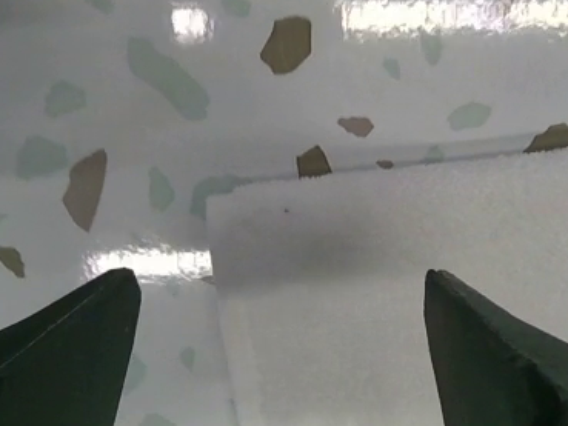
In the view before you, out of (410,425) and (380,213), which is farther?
(410,425)

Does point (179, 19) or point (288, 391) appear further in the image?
point (288, 391)

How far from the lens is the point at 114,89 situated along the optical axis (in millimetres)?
188

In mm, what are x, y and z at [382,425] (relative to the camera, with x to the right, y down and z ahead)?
(36, 77, 219)

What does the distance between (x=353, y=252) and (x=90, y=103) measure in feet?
0.32

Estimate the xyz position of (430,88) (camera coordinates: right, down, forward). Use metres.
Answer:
(0.046, -0.039, 0.185)

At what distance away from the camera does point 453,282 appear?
13.0 centimetres

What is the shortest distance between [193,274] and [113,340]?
0.239ft

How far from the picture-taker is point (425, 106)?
0.19 m

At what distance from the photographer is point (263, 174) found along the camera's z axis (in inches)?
7.65

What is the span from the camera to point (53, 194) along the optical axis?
19.8cm

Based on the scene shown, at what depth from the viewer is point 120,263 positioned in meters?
0.20

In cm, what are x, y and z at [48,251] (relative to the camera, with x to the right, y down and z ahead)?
(-7.8, 1.3, 20.3)

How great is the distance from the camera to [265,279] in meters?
0.20

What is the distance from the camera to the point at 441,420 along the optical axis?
0.715 ft

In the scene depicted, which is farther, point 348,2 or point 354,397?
point 354,397

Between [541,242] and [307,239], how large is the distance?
79 mm

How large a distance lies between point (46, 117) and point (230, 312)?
87mm

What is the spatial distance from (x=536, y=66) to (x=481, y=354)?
0.12m

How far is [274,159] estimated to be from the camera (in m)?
0.19
